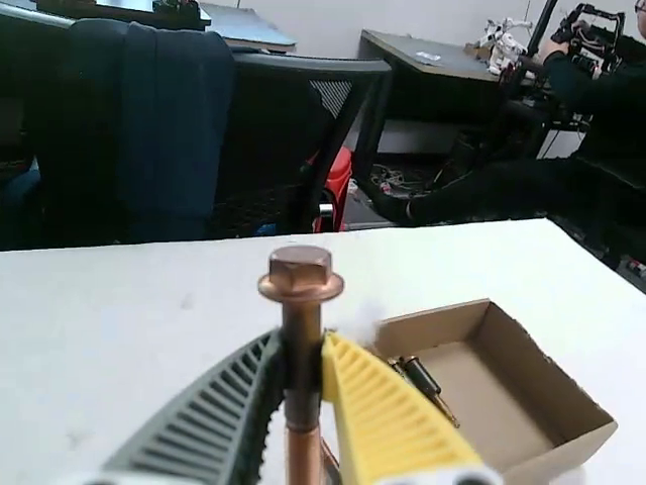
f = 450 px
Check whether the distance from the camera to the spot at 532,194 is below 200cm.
yes
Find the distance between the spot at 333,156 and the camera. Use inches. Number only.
29.6
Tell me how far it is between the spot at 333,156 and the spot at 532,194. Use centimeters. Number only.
115.7
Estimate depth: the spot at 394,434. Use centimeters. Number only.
8.1
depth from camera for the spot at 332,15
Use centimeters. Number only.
206.9
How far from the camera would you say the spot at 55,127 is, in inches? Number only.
20.0
